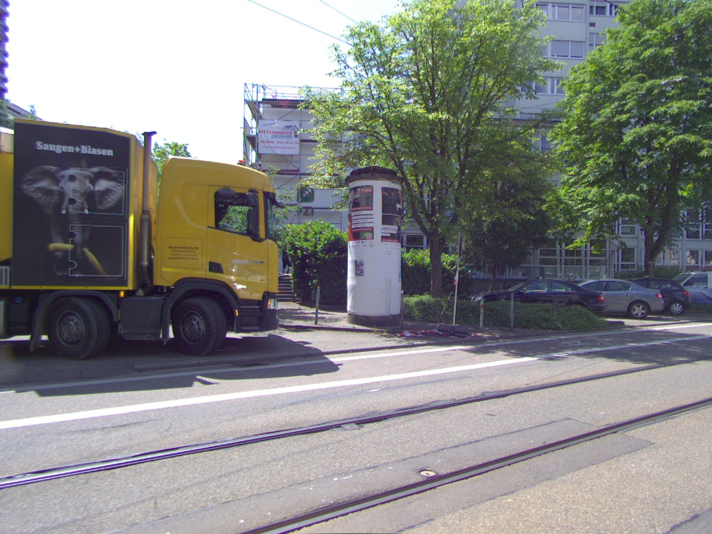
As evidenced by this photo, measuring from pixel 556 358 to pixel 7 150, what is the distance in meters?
9.98

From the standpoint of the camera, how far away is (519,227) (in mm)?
20320

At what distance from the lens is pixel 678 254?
40183 millimetres

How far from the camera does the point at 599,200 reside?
18698 mm

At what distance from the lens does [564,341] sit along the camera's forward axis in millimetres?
9709

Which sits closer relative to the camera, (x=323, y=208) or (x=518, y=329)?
(x=518, y=329)

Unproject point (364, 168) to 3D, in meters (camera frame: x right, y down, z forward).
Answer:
(0.23, -2.61, 12.16)

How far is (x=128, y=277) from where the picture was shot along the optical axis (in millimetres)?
7672

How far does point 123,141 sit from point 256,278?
123 inches

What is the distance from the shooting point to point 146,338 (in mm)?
9122

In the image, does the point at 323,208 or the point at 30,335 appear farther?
the point at 323,208

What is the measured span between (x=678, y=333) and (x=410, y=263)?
9953 millimetres

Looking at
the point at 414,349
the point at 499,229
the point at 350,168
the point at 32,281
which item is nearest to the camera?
the point at 32,281

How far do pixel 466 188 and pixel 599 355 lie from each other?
25.1 feet

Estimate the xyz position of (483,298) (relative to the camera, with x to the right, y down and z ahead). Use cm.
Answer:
(404, 96, 1389)

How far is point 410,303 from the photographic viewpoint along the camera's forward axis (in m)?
14.2

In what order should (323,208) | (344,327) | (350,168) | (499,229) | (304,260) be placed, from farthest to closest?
1. (323,208)
2. (499,229)
3. (304,260)
4. (350,168)
5. (344,327)

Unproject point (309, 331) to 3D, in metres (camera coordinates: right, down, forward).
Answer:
(-1.14, 1.53, 10.81)

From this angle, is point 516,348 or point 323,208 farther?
point 323,208

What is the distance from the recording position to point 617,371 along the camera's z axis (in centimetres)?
676

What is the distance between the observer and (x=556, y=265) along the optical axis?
30.6 metres

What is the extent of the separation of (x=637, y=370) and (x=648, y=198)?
1794cm

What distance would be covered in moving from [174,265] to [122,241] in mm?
901
